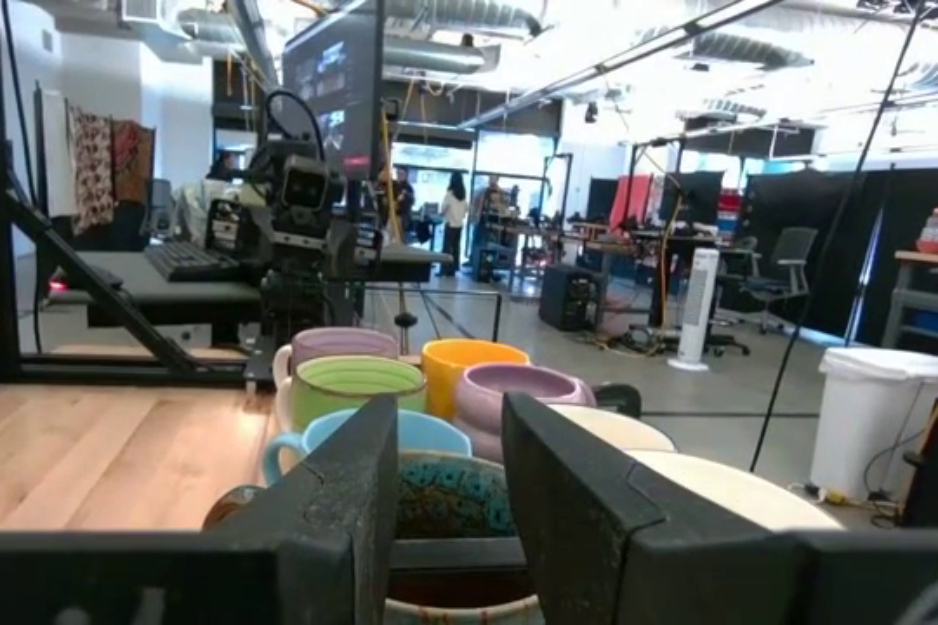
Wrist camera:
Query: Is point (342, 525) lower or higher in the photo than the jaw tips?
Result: lower
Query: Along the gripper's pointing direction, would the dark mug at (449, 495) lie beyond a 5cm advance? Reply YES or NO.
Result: YES
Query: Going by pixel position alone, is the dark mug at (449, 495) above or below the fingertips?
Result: below
